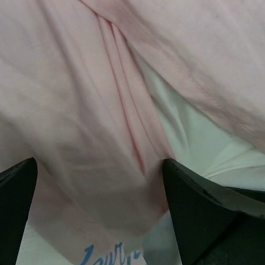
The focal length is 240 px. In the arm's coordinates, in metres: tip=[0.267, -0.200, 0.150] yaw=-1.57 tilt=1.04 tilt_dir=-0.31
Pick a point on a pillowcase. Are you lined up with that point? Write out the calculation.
Pillowcase: at (36, 108)
Going straight down, the gripper lands at: (99, 161)
Error right in the image: about -0.037 m
Error up in the image: about 0.030 m
Image right, in the arm's axes = (cos(yaw), sin(yaw)) = (cos(-1.57), sin(-1.57)) = (0.001, -1.000)
Image up, in the arm's axes = (-sin(yaw), cos(yaw)) = (1.000, 0.001)
Move = error right * image right + error up * image up = -0.037 * (0.001, -1.000) + 0.030 * (1.000, 0.001) = (0.030, 0.037) m
Goal = tip + move = (0.267, -0.200) + (0.030, 0.037) = (0.297, -0.163) m
Length of the move = sqrt(0.030^2 + 0.037^2) = 0.048 m
Lined up (within 0.02 m)? 0.048 >= 0.02, so no
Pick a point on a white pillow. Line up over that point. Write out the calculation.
White pillow: at (189, 139)
Going straight down, the gripper lands at: (99, 161)
Error right in the image: about 0.049 m
Error up in the image: about 0.013 m
Image right, in the arm's axes = (cos(yaw), sin(yaw)) = (cos(-1.57), sin(-1.57)) = (0.001, -1.000)
Image up, in the arm's axes = (-sin(yaw), cos(yaw)) = (1.000, 0.001)
Move = error right * image right + error up * image up = 0.049 * (0.001, -1.000) + 0.013 * (1.000, 0.001) = (0.013, -0.049) m
Goal = tip + move = (0.267, -0.200) + (0.013, -0.049) = (0.280, -0.249) m
Length of the move = sqrt(0.013^2 + (-0.049)^2) = 0.051 m
Lined up before moving (within 0.02 m)? 0.051 >= 0.02, so no
